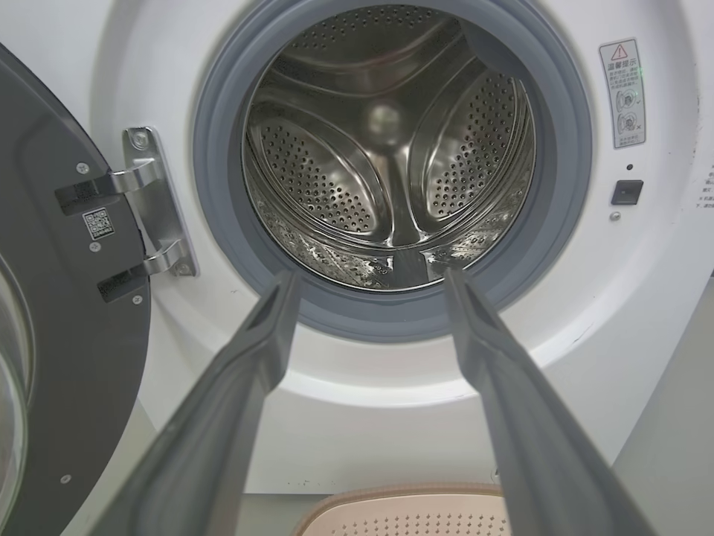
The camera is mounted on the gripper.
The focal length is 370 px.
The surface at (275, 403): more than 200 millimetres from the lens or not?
yes

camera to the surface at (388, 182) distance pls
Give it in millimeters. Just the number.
709

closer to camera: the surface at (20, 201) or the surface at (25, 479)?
surface at (20, 201)

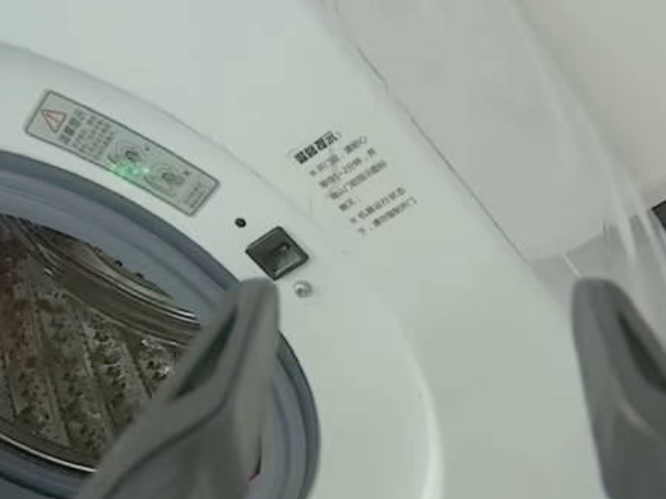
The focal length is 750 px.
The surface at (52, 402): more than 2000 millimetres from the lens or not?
no

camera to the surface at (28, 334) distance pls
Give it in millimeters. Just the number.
784

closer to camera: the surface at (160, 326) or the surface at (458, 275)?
surface at (458, 275)

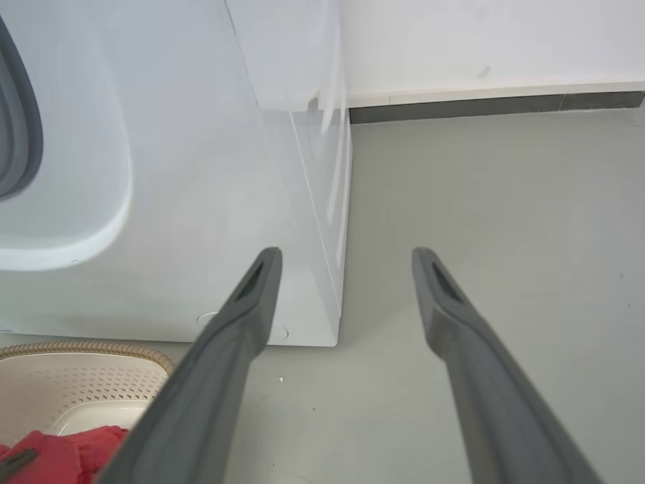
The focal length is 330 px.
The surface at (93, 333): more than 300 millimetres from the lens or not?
yes

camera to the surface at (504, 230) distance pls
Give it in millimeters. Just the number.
570

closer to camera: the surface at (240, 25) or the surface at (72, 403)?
surface at (240, 25)

